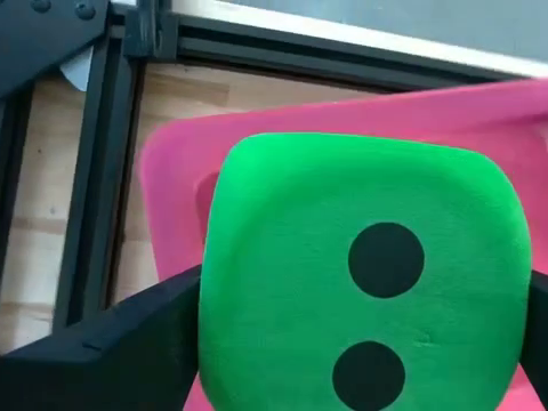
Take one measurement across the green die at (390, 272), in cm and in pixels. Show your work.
Physical size: about 7.3 cm
Opposite edges: (202, 272), (530, 272)
Apparent size = 530 - 202 = 328 px
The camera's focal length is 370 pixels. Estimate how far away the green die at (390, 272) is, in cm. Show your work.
Depth = focal length * physical size / apparent size = 370 * 7.3 / 328 = 8.2 cm
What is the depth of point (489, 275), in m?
0.08
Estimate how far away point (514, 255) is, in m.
0.08
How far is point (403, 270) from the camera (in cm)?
8.0
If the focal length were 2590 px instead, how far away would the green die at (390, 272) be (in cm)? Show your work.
Depth = focal length * physical size / apparent size = 2590 * 7.3 / 328 = 57.6 cm
